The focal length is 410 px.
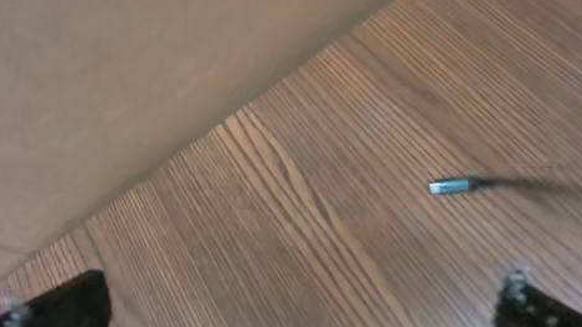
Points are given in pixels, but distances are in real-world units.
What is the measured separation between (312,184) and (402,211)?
72 millimetres

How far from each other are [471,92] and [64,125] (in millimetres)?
305

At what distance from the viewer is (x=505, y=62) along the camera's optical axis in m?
0.321

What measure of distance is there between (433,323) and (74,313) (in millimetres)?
241

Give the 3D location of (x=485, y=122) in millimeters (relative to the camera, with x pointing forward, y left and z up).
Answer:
(307, -150, 32)

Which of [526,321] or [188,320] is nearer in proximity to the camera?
[526,321]

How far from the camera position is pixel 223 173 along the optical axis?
347 millimetres

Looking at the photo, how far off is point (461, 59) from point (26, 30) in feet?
1.004

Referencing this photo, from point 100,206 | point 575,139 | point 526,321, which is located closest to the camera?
point 526,321

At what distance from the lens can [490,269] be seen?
10.60 inches

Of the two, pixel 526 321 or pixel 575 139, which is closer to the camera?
pixel 526 321

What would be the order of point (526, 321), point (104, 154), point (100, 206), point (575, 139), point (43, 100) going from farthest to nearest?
point (100, 206)
point (104, 154)
point (575, 139)
point (43, 100)
point (526, 321)

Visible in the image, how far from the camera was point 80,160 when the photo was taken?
31.8 centimetres

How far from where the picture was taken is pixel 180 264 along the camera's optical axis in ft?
1.072

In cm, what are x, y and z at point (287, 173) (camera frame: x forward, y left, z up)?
(33.3, 0.3, -0.8)

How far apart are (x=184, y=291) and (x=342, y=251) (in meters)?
0.126

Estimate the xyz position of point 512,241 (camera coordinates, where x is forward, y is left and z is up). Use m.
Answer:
(0.272, -0.152, -0.053)

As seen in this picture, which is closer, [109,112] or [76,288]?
[76,288]

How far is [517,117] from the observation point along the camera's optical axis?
30.2 centimetres

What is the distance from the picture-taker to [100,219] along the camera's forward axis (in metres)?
0.361

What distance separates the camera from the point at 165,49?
0.937ft

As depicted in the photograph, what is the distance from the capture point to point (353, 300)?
28.5 cm

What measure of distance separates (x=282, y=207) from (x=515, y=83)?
209 mm
